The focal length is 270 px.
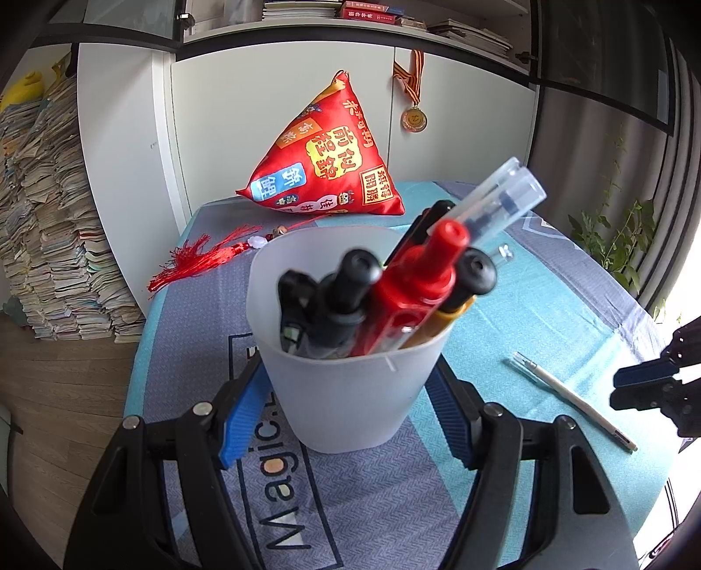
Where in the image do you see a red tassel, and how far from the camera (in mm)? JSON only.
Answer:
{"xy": [197, 259], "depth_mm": 247}

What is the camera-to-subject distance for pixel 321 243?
11.3 centimetres

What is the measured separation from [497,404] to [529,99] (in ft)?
3.206

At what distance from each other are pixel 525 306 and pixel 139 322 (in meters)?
1.067

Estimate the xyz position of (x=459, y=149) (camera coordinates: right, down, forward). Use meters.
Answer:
(0.310, -0.396, 0.660)

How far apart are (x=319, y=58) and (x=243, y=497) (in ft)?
2.297

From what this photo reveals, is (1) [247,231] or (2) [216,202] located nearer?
(1) [247,231]

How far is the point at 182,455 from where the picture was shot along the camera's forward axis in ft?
0.162

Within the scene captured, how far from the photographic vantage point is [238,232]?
301mm

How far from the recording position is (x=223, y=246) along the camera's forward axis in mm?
276

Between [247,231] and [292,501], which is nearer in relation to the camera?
[292,501]

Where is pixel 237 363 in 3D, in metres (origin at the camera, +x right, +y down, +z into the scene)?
(-0.077, 0.051, 0.164)

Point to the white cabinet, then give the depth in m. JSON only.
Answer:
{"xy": [246, 114], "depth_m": 0.479}

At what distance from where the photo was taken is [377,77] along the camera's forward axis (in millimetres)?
492

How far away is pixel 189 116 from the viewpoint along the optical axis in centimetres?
43.6

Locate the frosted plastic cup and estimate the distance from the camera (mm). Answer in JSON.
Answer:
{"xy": [351, 395], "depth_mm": 74}

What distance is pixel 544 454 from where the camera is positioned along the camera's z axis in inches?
2.13

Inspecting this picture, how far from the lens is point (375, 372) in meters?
0.066

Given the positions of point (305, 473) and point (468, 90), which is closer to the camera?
point (305, 473)

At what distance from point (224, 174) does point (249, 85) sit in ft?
0.738

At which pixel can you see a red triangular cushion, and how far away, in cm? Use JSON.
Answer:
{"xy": [324, 162], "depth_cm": 26.3}

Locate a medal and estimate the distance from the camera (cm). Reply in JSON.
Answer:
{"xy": [414, 119], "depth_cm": 56.7}

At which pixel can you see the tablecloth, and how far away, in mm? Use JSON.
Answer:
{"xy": [548, 316], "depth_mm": 208}
